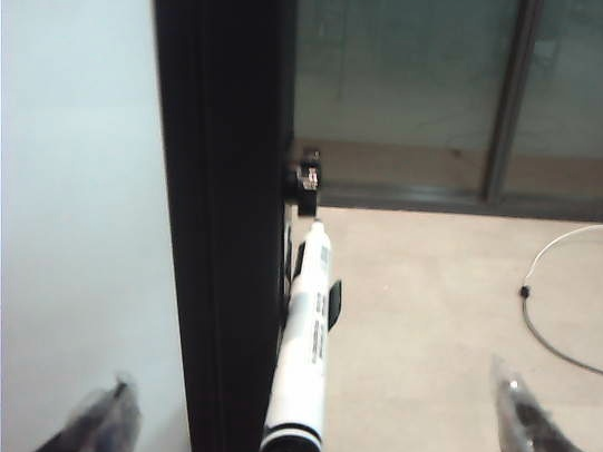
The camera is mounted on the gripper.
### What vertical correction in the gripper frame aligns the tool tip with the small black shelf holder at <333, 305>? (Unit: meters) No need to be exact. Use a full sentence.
The TCP, moving up or down in the gripper's own frame to center on the small black shelf holder at <333, 305>, needs to go 0.05 m down.

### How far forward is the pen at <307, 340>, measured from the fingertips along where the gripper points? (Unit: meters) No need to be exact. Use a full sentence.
The axial distance from the jaws to the pen at <307, 340> is 0.05 m.

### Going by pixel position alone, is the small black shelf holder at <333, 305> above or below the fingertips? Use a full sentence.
In the picture, the small black shelf holder at <333, 305> is above the fingertips.

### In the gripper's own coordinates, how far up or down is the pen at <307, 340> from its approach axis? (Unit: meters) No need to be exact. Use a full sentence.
The up/down move of the end effector in its own frame that lines it up with the pen at <307, 340> is 0.04 m down.

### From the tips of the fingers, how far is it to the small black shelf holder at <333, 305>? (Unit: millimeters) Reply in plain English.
Straight-line range from the fingertips to the small black shelf holder at <333, 305>: 93 mm.

